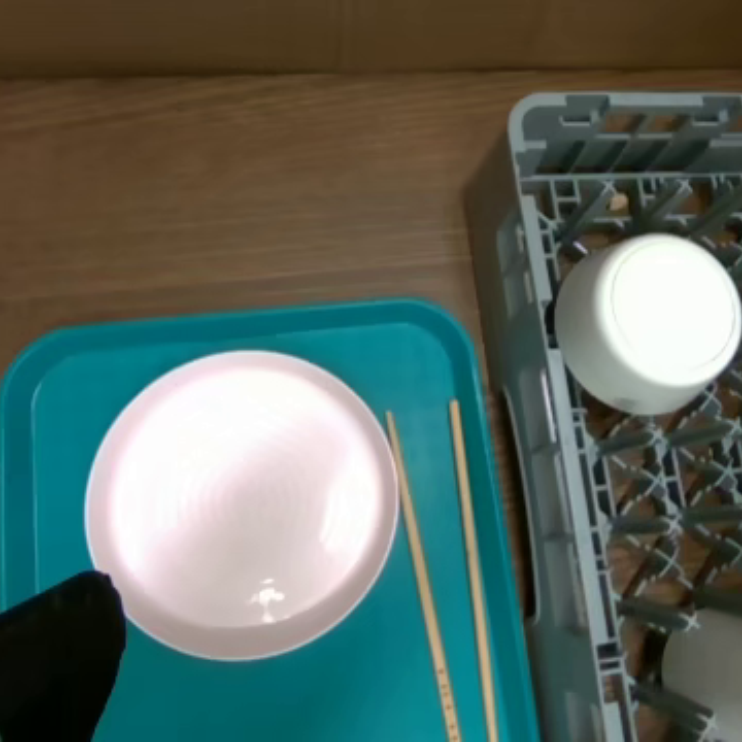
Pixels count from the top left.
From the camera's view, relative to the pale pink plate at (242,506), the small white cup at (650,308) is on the right.
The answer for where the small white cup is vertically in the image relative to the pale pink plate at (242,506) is up.
